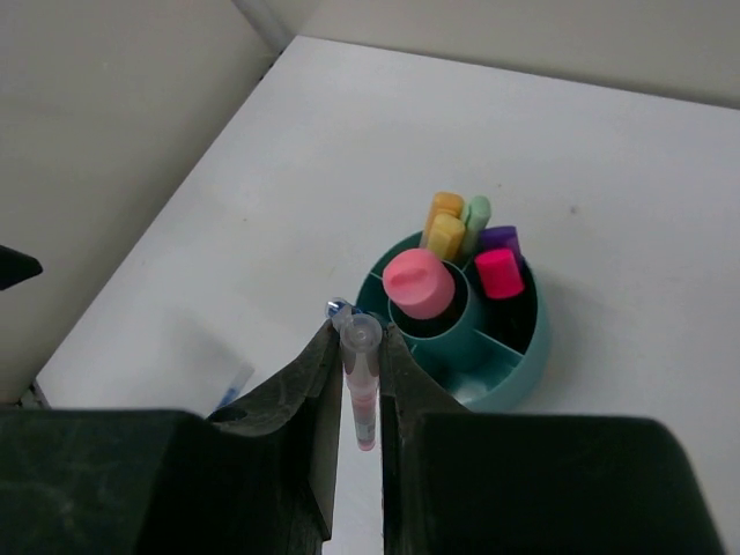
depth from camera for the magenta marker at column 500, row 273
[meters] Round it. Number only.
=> 0.31
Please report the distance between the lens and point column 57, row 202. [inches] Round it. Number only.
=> 26
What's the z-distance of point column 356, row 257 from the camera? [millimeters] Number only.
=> 522
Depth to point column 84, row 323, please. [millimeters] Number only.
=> 696
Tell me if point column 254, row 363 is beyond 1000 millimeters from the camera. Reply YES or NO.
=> NO
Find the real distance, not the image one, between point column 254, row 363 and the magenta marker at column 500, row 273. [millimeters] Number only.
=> 323
